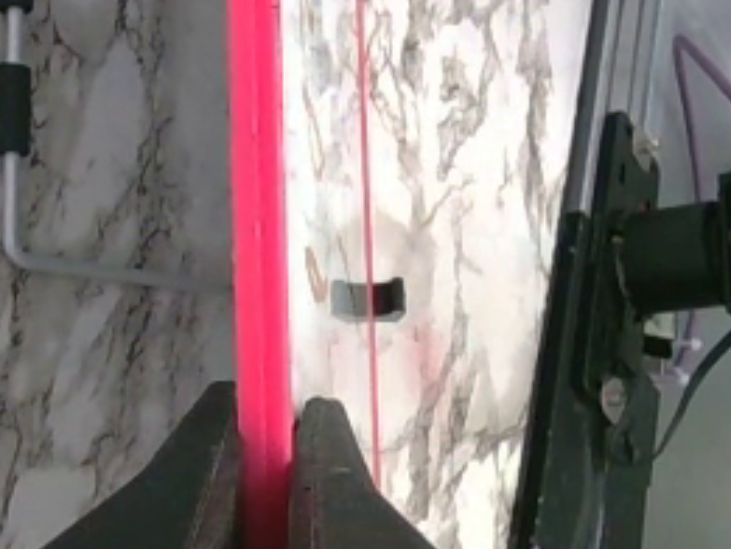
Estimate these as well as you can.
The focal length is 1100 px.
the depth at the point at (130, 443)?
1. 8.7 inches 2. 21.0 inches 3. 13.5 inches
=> 3
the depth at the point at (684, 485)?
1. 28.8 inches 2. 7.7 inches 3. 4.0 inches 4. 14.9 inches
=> 1
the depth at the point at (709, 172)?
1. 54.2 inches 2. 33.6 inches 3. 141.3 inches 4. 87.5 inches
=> 2
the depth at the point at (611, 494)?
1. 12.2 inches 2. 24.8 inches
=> 2
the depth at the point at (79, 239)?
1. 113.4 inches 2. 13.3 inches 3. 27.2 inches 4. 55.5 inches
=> 2
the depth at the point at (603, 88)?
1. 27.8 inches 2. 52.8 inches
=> 1
